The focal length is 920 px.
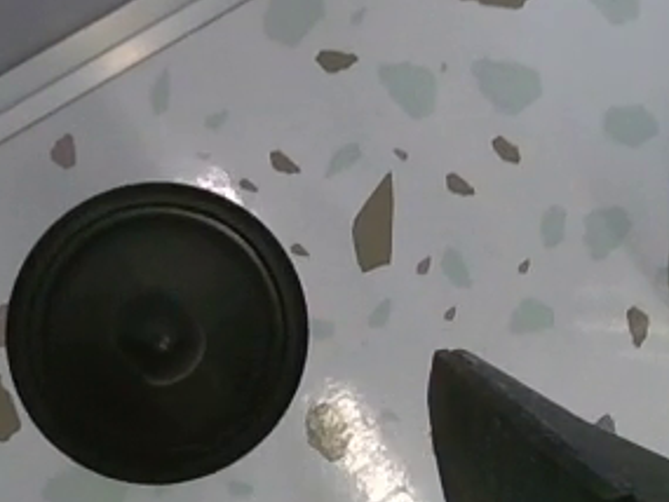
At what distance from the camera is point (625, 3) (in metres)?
0.325

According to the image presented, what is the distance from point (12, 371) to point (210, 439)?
4.2cm

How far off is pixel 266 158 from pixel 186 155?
26 mm

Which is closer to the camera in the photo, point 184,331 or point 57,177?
point 184,331

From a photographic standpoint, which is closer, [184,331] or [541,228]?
[184,331]

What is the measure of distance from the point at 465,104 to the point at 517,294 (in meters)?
0.065

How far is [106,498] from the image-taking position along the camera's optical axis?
11.09 inches

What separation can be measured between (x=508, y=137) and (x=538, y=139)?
0.034ft

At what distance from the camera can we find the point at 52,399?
0.586ft

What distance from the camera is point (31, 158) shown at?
28.6 cm

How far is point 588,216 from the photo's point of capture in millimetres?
316

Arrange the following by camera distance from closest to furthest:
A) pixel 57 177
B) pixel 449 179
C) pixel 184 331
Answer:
pixel 184 331 < pixel 57 177 < pixel 449 179

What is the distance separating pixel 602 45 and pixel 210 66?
133mm

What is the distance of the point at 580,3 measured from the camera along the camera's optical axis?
32.2 cm

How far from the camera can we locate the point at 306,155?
11.86 inches

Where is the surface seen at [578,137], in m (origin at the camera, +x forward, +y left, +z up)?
(0.318, -0.080, 0.038)

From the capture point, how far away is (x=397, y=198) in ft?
1.003

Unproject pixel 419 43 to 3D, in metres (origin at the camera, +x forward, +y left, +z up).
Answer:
(0.311, -0.028, 0.070)

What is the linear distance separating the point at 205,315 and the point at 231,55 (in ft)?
0.466

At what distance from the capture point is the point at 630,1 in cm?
32.5

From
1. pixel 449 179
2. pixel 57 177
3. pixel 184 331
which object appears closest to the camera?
pixel 184 331

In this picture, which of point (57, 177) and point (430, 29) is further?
point (430, 29)

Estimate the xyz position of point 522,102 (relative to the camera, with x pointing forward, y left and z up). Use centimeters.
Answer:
(31.6, -6.2, 5.0)
